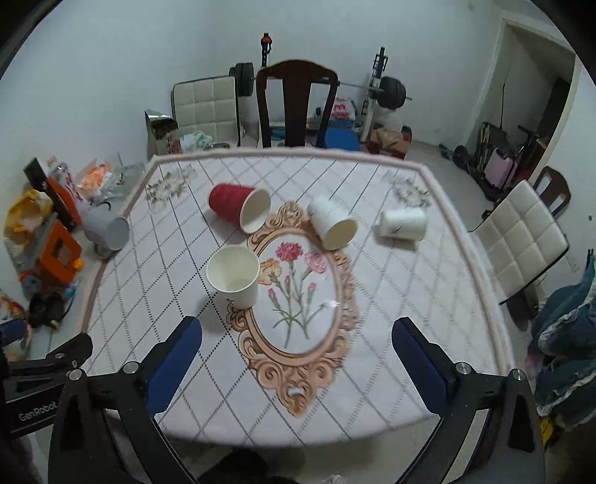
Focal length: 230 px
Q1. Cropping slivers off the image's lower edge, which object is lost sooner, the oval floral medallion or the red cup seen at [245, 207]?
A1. the oval floral medallion

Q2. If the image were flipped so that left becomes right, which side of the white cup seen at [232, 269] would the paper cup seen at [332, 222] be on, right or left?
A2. left

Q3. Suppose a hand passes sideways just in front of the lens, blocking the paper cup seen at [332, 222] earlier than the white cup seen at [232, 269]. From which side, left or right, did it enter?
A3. right

